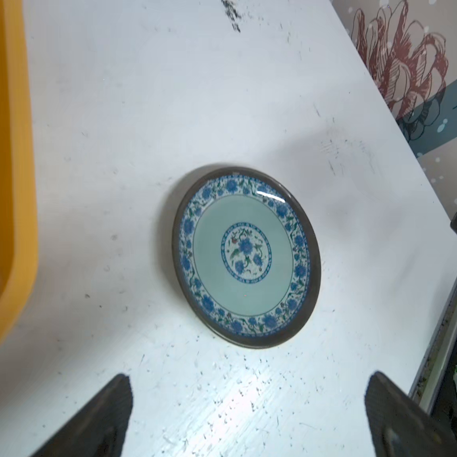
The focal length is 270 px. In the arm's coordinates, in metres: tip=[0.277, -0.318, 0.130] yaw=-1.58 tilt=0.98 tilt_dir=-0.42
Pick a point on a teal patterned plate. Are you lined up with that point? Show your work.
Teal patterned plate: pixel (245, 246)
Where the gripper would land if it went straight down: (159, 371)
Offset right in the image ≈ 0.066 m
Offset up in the image ≈ 0.096 m
Image right, in the arm's axes = (cos(yaw), sin(yaw)) = (cos(-1.58), sin(-1.58)) = (-0.009, -1.000)
Image up, in the arm's axes = (-sin(yaw), cos(yaw)) = (1.000, -0.009)
Move = offset right · image right + offset up · image up = 0.066 · (-0.009, -1.000) + 0.096 · (1.000, -0.009) = (0.095, -0.067) m
Goal = tip + move = (0.277, -0.318) + (0.095, -0.067) = (0.372, -0.385) m
Distance to move = √(0.095² + (-0.067)²) = 0.116 m
Lined up (within 0.02 m)? 0.116 ≥ 0.02, so no
